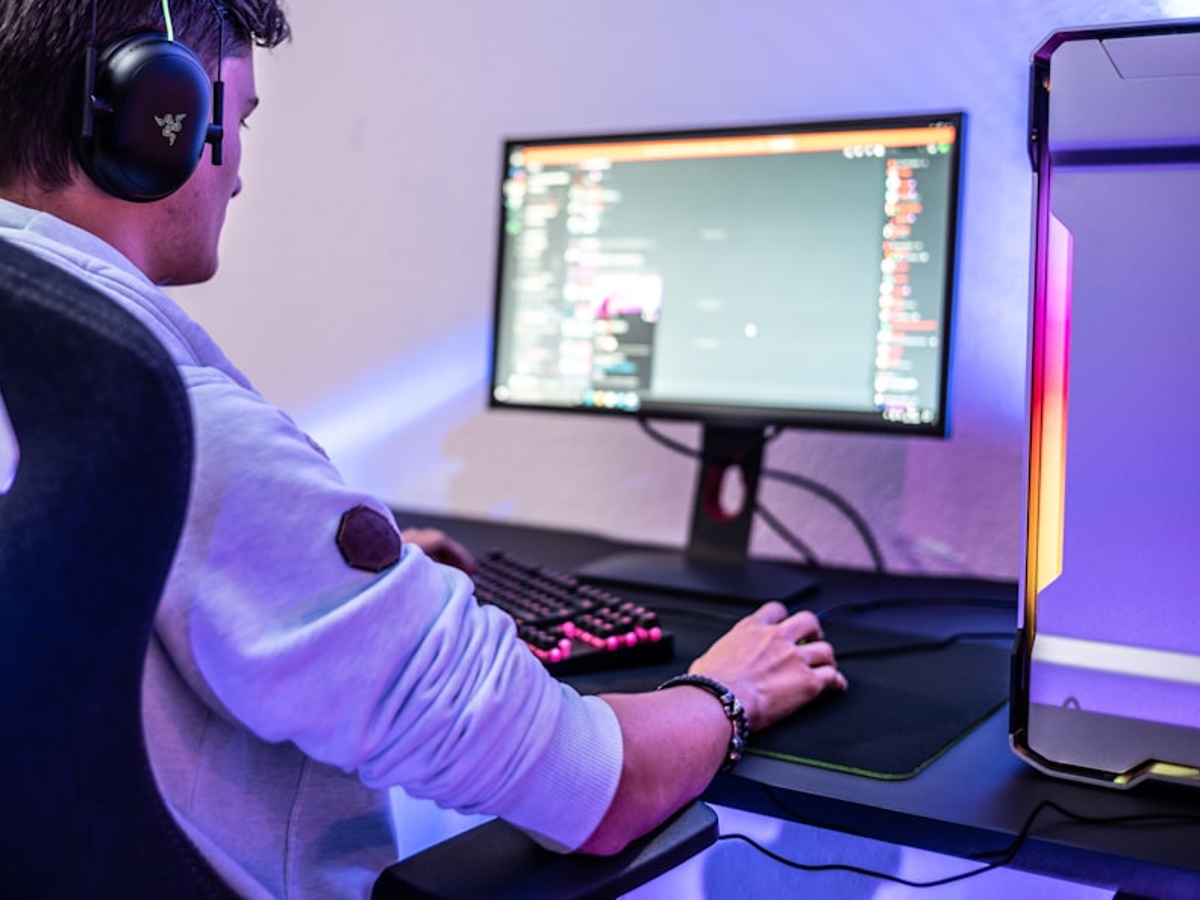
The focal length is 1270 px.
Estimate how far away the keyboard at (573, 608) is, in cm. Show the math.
Opposite edges: (473, 579), (670, 658)
Real span ≈ 17.7 cm
Span in the image = √((670 - 473)² + (658 - 579)²) = 212 px
Depth = focal length · real span / span in the image = 1270 · 17.7 / 212 = 106.0 cm
